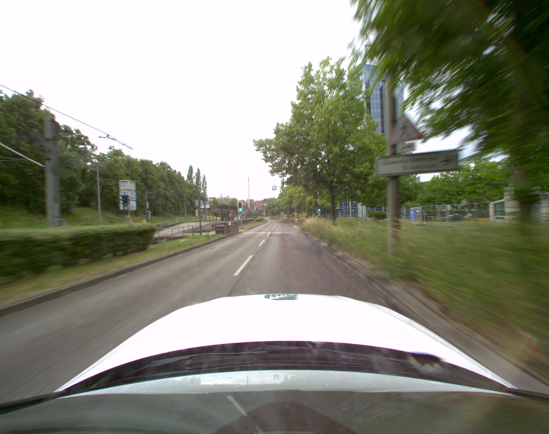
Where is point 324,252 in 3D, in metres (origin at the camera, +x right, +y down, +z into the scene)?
(2.02, 1.59, 8.91)

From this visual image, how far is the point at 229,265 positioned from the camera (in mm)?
6896

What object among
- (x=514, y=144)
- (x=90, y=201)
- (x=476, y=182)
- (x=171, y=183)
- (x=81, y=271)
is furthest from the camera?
(x=171, y=183)

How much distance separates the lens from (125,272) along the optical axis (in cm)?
593

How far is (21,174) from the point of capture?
25.1 m

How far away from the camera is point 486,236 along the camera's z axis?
8.97 feet

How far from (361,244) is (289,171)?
9.46 meters

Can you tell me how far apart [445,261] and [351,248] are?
394 centimetres

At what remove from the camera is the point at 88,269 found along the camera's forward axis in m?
6.08

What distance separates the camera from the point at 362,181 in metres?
11.7

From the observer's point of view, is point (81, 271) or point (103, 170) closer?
point (81, 271)

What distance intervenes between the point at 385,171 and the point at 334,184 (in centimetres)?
1048

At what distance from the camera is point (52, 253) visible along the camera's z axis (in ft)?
18.8

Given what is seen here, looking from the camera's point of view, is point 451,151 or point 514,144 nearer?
point 514,144

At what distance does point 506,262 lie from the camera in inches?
106

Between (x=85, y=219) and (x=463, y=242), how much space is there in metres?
44.6

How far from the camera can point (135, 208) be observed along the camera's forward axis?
57.0 feet

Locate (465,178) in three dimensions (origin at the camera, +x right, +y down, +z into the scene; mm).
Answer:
(33198, -6459, 36480)

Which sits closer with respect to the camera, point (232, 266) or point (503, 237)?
point (503, 237)

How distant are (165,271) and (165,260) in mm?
1916

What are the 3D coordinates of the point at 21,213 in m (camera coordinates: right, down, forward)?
(-31.07, -0.25, 24.84)

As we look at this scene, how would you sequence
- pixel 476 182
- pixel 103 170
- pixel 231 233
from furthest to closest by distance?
pixel 103 170, pixel 476 182, pixel 231 233

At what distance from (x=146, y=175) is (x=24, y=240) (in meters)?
59.2
